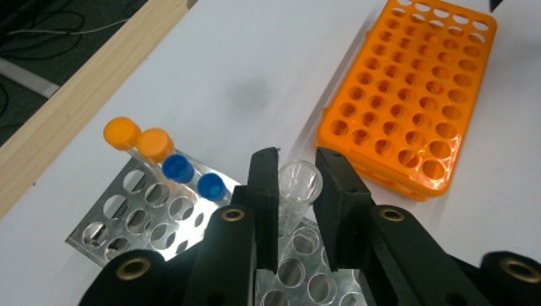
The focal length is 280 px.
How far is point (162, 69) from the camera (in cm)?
36.5
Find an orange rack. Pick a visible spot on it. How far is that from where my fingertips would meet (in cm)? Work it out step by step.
Where the fingertips would meet: pixel (293, 171), depth: about 11.4 cm
Orange rack: pixel (397, 115), depth: about 27.7 cm
Forward = object depth - fingertip depth = 27.7 - 11.4 = 16.3 cm
Right of the fingertips: about 11.8 cm
Down from the fingertips: about -4.5 cm
Straight-line distance = sqrt(forward^2 + right^2 + down^2) = sqrt(16.3^2 + 11.8^2 + (-4.5)^2) = 20.6 cm
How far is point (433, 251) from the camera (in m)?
0.06
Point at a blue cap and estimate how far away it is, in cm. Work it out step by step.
Position in the image: (177, 168)
Edges: (166, 158), (189, 180)
Apparent size = sqrt((189 - 166)^2 + (180 - 158)^2) = 32 px
True size: about 1.9 cm
Depth = focal length * true size / apparent size = 280 * 1.9 / 32 = 16.6 cm
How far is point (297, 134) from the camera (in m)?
0.32
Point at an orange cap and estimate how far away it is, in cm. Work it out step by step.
Position in the image: (120, 130)
Edges: (111, 144), (133, 122)
Apparent size = sqrt((133 - 111)^2 + (144 - 122)^2) = 31 px
True size: about 1.9 cm
Depth = focal length * true size / apparent size = 280 * 1.9 / 31 = 17.2 cm
